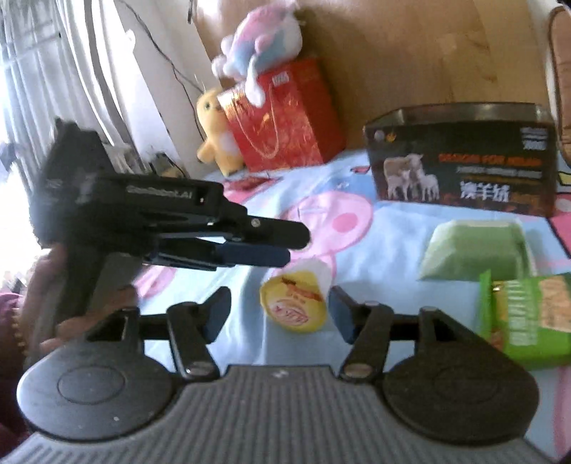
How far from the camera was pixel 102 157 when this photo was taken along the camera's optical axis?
0.528 feet

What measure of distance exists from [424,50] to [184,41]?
662mm

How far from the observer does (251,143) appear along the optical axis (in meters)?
0.514

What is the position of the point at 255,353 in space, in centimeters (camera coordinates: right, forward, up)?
(-1.5, 16.1, -8.3)

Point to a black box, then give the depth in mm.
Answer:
(464, 157), 177 mm

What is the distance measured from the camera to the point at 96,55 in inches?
26.50

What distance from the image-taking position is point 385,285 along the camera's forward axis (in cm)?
17.0

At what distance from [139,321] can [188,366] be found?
0.032 meters

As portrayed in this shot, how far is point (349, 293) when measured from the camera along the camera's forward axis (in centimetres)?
17.8

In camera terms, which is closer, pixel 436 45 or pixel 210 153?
pixel 436 45

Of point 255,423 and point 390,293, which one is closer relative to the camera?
point 255,423

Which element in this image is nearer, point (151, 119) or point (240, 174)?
point (240, 174)

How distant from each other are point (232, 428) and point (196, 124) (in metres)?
0.847

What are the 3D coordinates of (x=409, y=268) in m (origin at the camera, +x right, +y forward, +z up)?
(0.093, 0.172, -0.029)

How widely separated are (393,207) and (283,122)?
27.8 cm

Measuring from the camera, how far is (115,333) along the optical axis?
0.070 meters

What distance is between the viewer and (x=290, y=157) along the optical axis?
0.485 meters

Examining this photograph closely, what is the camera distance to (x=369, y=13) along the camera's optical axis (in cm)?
30.8
